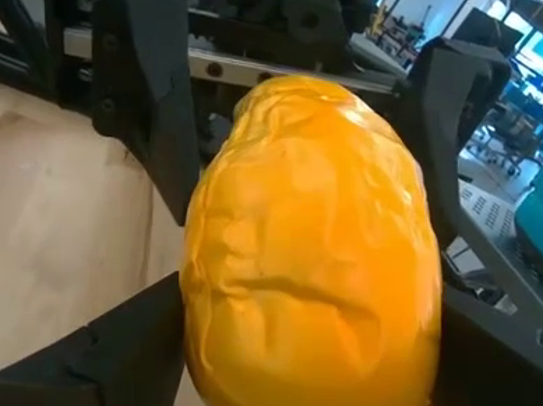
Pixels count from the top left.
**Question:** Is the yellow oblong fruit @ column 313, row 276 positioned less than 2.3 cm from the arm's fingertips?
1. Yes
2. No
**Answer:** 2. No

